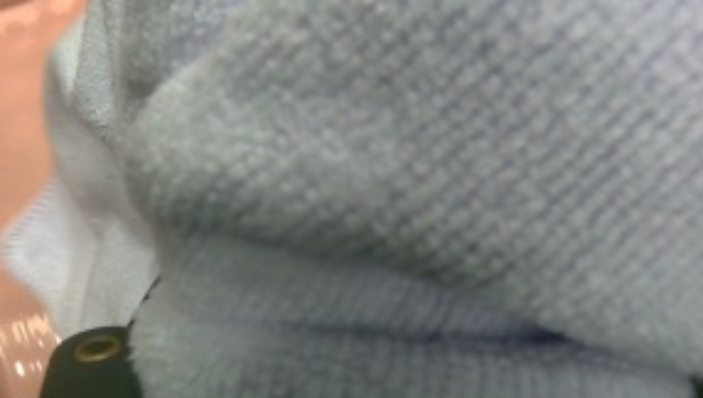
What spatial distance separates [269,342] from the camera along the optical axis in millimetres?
60

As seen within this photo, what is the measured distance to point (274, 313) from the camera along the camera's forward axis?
0.197 ft

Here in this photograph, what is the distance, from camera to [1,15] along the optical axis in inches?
8.76

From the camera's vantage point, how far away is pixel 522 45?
51 mm

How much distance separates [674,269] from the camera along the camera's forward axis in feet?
0.190

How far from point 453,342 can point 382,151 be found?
2.4cm

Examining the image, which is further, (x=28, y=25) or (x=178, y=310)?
(x=28, y=25)

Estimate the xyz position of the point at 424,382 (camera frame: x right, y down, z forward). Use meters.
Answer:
(0.008, 0.020, 0.058)

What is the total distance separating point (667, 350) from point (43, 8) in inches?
10.19

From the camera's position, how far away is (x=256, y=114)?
0.055m

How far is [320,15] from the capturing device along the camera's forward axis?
0.168ft

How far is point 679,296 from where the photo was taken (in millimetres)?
59

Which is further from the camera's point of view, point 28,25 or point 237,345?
point 28,25

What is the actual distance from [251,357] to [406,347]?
18 millimetres

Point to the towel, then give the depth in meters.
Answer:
(492, 205), 0.054 meters

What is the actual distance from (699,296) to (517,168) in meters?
0.026

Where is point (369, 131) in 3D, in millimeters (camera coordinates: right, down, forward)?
(2, -7, 53)

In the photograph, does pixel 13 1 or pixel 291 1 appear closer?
pixel 291 1
